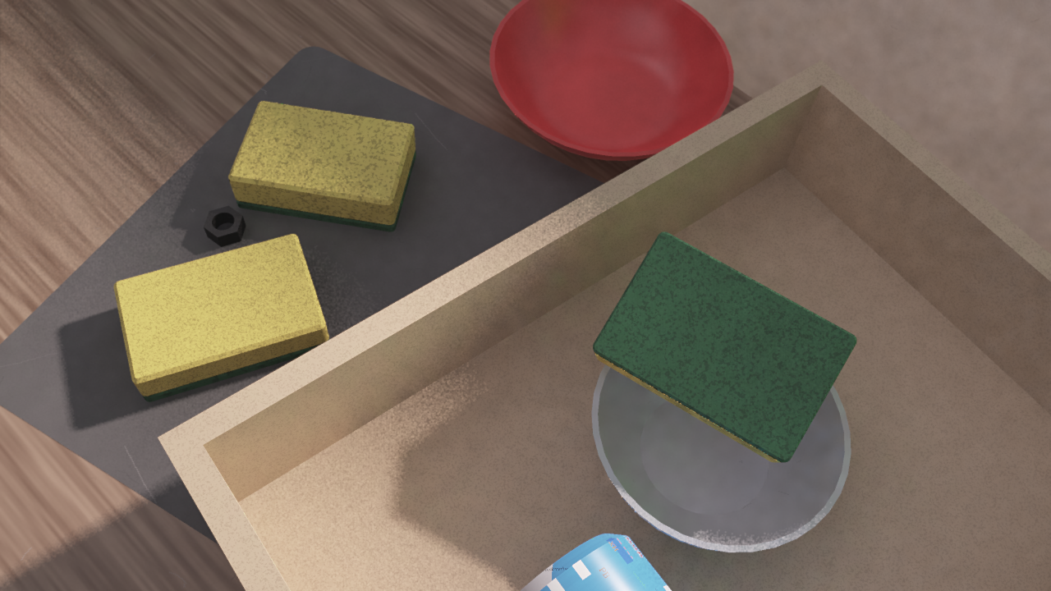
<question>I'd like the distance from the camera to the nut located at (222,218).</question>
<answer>The nut located at (222,218) appears at a camera distance of 0.537 m.</answer>
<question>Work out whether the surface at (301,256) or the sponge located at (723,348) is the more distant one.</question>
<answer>Ranking the surface at (301,256) and the sponge located at (723,348) by depth, the farther comes out as the surface at (301,256).</answer>
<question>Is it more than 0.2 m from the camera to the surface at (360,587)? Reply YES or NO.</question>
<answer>YES</answer>
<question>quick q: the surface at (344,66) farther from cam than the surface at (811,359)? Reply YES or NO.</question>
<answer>YES</answer>
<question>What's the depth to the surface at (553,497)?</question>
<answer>The camera's distance to the surface at (553,497) comes out to 0.463 m.</answer>
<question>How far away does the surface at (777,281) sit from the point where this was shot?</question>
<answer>The surface at (777,281) lies at roughly 0.538 m from the camera.</answer>
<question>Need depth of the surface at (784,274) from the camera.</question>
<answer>The estimated depth of the surface at (784,274) from the camera is 0.541 m.</answer>
